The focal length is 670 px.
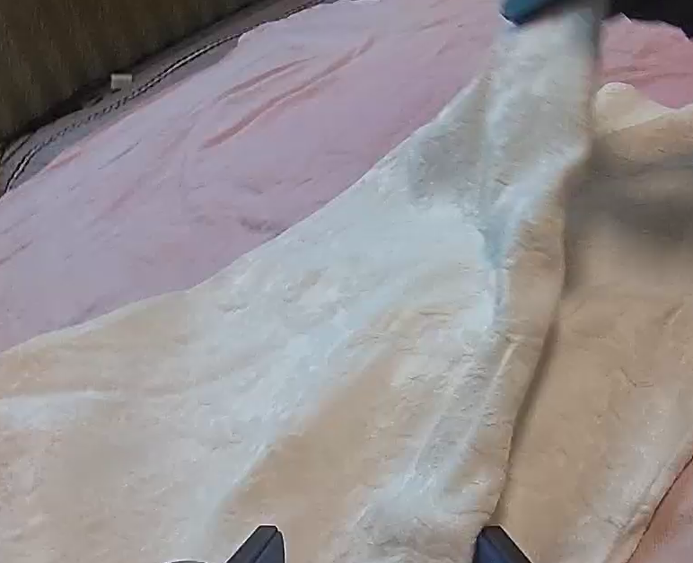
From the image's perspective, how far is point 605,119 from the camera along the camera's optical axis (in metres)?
0.296

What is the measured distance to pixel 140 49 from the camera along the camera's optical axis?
1409 millimetres

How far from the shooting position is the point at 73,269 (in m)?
0.381

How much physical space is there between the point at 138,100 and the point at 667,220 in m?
1.013

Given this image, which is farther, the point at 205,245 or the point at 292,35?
the point at 292,35

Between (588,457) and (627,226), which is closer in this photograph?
(588,457)

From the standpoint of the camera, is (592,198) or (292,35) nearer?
(592,198)

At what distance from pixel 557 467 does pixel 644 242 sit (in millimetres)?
96

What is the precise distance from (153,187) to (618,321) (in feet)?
1.143

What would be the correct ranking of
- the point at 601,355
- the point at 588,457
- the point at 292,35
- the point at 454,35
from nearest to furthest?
the point at 588,457 < the point at 601,355 < the point at 454,35 < the point at 292,35

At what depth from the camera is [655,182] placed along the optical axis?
0.237m

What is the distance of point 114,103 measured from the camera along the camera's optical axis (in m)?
1.122

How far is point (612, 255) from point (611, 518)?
0.328ft

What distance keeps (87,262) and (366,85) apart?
8.79 inches

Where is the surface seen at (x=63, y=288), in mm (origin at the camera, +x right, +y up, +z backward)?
(-163, 0, -363)

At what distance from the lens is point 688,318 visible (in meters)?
0.173

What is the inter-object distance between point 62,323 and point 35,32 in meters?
1.209

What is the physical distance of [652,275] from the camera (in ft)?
0.638

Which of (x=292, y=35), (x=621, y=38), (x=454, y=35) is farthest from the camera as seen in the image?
(x=292, y=35)

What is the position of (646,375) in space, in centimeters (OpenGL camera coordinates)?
(7.9, -2.3, -16.3)

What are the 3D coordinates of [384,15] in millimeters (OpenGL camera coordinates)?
(35, 268, -634)

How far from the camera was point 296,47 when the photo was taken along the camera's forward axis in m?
0.642

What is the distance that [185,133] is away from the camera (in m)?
0.528
